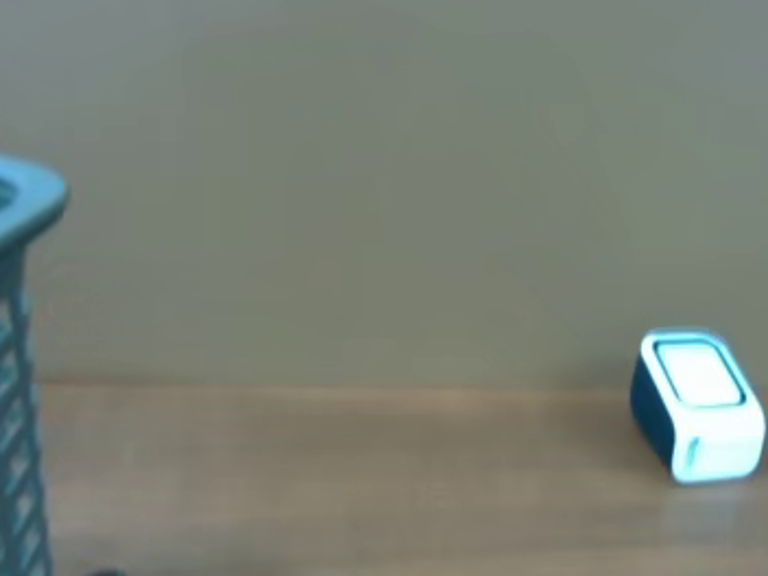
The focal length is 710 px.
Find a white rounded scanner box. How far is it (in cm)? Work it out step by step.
Location: (697, 413)
Endpoints: (652, 330), (734, 477)
Size in pixels = √((734 - 652)² + (477 - 330)²) = 168 px
Physical size ≈ 14.9 cm
Distance from the camera = focal length × physical size / size in pixels = 710 × 14.9 / 168 = 63.0 cm
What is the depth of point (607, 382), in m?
0.750
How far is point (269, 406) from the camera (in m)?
0.656
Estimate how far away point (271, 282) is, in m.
0.645
